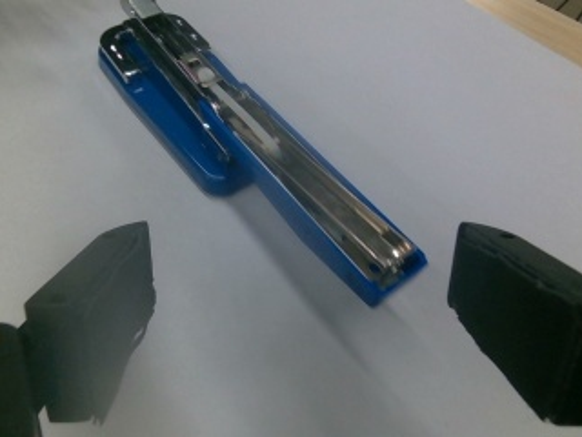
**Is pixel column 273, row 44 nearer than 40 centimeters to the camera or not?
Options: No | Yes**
Yes

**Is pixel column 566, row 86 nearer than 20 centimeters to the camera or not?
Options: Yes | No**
No

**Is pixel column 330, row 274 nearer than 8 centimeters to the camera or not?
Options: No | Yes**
No

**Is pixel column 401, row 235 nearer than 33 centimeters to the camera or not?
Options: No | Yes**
Yes

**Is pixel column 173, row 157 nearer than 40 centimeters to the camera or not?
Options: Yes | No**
Yes

